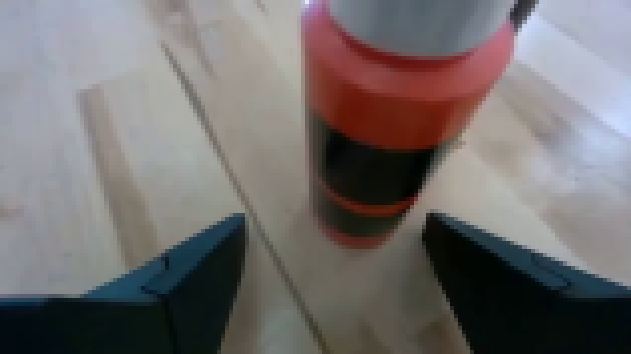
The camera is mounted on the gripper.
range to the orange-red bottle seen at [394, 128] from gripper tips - 0.066 m
